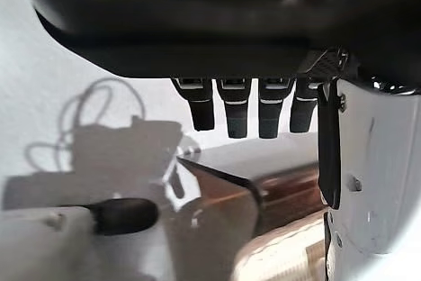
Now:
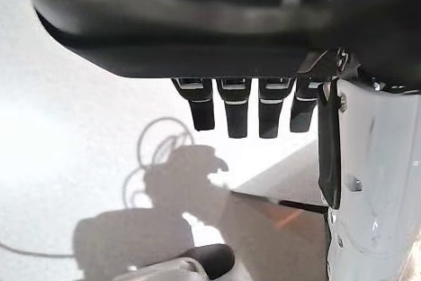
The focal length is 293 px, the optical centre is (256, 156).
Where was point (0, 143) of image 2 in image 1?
out of view
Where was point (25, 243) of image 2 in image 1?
out of view
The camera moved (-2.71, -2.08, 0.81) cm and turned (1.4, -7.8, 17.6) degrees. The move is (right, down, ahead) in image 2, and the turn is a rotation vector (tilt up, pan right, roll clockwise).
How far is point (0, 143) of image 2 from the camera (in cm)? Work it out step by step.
Match in image 1: out of view, so can't triangulate
Depth ~ 57.1 cm
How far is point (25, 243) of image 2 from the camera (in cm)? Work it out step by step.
Match in image 1: out of view, so can't triangulate
Depth ~ 55.9 cm
